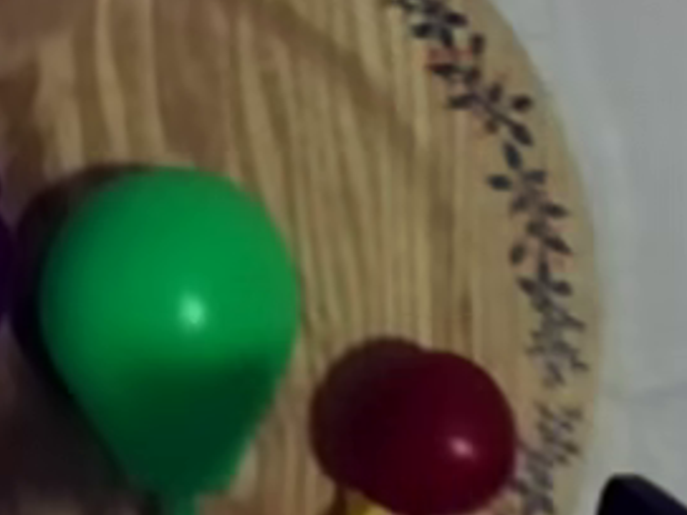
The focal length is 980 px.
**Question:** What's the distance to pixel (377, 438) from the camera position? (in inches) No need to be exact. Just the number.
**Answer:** 11

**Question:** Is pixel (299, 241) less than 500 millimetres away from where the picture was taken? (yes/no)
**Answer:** Yes.

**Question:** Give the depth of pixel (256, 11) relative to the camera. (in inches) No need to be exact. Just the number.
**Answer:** 11

